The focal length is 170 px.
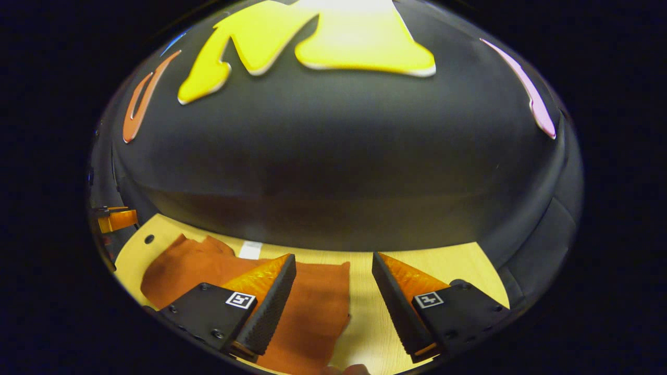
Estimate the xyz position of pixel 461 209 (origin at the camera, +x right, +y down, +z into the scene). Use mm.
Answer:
(207, 31, 213)

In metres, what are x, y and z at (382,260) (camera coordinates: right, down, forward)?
(0.040, 0.066, 0.127)

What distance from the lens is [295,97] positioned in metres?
0.138

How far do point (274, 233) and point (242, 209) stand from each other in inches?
3.19

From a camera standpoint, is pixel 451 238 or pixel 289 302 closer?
pixel 289 302

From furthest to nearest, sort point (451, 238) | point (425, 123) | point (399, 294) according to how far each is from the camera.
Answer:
point (451, 238), point (425, 123), point (399, 294)

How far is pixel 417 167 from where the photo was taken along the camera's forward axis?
0.175 metres

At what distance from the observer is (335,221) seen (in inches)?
9.67

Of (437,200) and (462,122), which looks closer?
(462,122)

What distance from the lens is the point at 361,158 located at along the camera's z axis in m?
0.174

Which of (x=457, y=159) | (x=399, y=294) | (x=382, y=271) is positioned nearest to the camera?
(x=399, y=294)

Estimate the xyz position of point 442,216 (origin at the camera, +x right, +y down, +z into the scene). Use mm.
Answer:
(174, 44, 226)

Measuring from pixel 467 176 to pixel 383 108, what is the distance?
0.512 ft

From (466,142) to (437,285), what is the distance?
0.178m

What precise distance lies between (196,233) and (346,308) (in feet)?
1.461

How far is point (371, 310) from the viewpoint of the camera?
191mm

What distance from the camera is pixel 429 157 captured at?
6.49 inches

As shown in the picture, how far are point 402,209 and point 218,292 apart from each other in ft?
0.757

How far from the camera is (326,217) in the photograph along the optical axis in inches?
9.50

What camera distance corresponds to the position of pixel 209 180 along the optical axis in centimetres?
20.8

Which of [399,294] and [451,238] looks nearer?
[399,294]

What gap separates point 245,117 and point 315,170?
11.0cm

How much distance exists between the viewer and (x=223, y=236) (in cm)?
35.3
